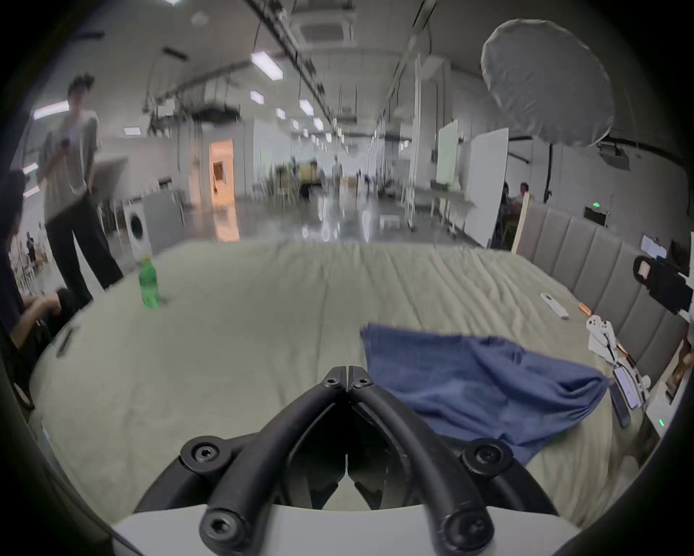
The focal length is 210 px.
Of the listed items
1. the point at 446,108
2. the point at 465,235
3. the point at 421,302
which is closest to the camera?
the point at 421,302

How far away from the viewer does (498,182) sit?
6.753ft

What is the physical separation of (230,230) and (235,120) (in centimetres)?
518.8

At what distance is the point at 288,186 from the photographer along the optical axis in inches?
190.75

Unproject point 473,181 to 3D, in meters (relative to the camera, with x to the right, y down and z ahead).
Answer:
(2.098, -1.618, 2.760)

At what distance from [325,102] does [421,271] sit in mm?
7942

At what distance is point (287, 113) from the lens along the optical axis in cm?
556.2

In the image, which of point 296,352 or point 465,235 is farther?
point 465,235

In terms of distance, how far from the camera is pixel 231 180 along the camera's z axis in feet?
19.236

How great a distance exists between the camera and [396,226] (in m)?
3.287

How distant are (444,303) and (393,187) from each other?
22.795ft

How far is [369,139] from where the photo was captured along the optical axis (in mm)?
6084

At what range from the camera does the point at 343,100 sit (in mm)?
5480

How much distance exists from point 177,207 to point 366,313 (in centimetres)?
271.1

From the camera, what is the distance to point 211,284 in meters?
0.541

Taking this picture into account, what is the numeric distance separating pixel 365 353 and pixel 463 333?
23.3 centimetres

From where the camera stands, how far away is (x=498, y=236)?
3241 mm

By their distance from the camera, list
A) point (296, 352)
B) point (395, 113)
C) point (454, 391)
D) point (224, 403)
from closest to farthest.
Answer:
point (224, 403), point (454, 391), point (296, 352), point (395, 113)

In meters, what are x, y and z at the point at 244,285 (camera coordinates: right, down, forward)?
(-0.297, 0.018, 0.549)

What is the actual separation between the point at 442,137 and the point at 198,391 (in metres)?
5.044

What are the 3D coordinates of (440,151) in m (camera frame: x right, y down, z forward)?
(2.023, -2.753, 3.620)

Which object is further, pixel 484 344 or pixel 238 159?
pixel 238 159

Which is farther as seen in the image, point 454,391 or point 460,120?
point 460,120
